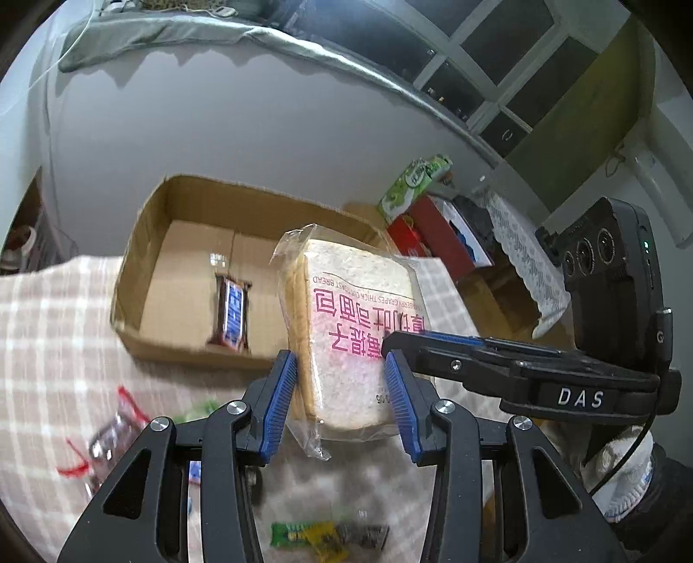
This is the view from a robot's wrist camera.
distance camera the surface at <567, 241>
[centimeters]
About 13.9 cm
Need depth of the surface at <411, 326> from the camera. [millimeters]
About 144 mm
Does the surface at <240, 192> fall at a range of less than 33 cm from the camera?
Yes
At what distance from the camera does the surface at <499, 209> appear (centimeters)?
About 105.6 cm
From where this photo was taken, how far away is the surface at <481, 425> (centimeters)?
About 6.9 cm
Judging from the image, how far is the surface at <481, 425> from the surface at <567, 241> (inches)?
About 6.2 in
